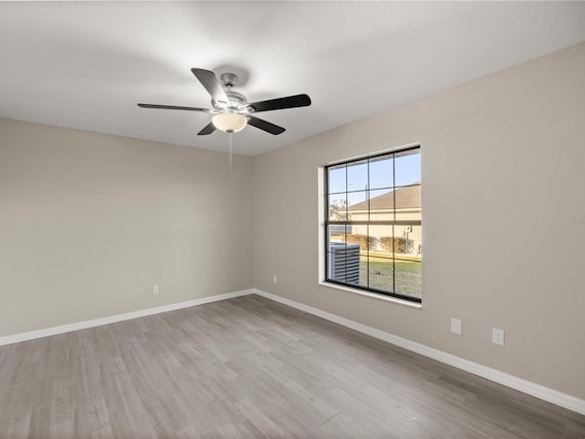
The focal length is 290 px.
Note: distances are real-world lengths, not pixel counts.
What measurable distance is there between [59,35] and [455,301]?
12.1 ft

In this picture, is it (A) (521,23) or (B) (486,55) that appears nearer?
(A) (521,23)

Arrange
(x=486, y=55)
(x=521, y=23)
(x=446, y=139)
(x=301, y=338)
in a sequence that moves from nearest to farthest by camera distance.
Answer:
(x=521, y=23) → (x=486, y=55) → (x=446, y=139) → (x=301, y=338)

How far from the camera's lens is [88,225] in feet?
12.0

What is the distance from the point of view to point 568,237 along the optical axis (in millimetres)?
2162

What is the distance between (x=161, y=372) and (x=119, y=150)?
9.71 feet

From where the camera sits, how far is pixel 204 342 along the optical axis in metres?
3.18

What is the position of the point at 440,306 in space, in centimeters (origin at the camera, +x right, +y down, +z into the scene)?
(140, 83, 283)

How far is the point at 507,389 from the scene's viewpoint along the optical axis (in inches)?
93.5

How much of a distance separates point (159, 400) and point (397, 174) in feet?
10.4

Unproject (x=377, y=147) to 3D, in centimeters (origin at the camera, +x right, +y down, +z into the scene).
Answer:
(96, -81, 333)

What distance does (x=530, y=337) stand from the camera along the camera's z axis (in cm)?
232

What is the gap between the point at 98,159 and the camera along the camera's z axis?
373 cm

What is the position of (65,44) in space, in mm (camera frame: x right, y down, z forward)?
(-1538, -1180, 1873)

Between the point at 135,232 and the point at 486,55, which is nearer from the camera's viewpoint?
the point at 486,55

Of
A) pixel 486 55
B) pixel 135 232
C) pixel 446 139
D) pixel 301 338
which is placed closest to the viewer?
pixel 486 55

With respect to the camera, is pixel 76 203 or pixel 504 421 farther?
pixel 76 203

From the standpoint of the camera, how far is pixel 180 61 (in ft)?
6.98

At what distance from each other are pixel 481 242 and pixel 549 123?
101 cm

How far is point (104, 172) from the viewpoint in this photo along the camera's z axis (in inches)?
149

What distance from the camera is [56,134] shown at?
342 cm

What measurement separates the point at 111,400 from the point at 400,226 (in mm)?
3134

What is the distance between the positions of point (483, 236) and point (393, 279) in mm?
1083
